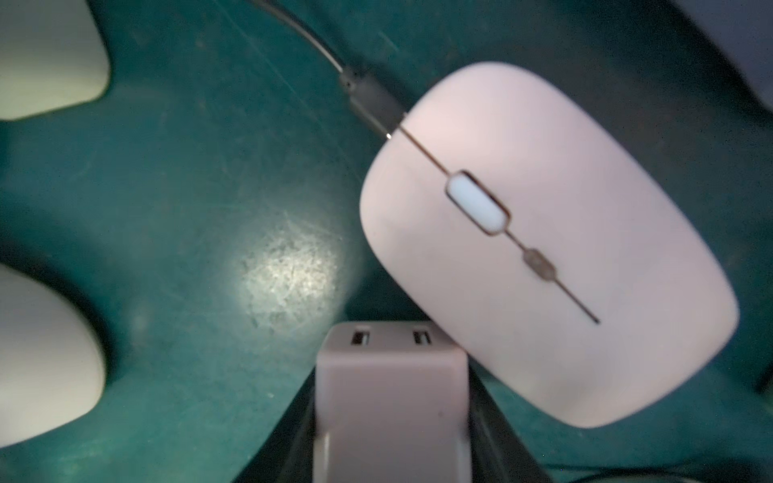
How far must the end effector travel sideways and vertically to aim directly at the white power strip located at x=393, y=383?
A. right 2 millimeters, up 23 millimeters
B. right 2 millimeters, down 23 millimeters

A. right 2 millimeters, up 23 millimeters

